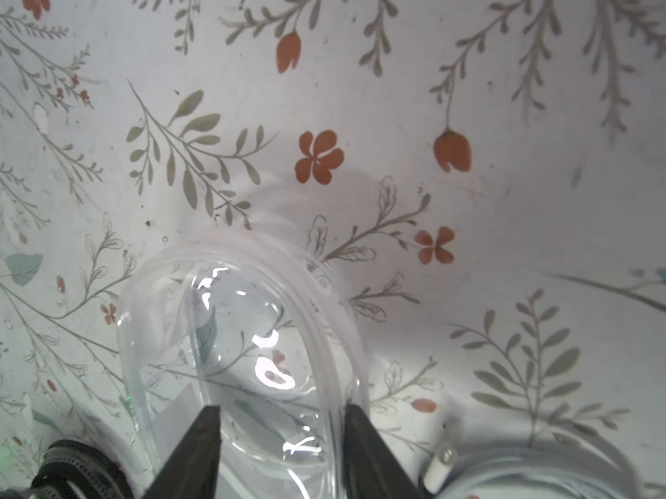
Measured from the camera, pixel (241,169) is 0.100 m away.
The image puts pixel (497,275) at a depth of 0.093 m.
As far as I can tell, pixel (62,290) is 0.133 m from the camera.
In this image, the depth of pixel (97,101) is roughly 0.104 m.
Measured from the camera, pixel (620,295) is 0.088 m away.
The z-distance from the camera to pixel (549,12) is 0.077 m.
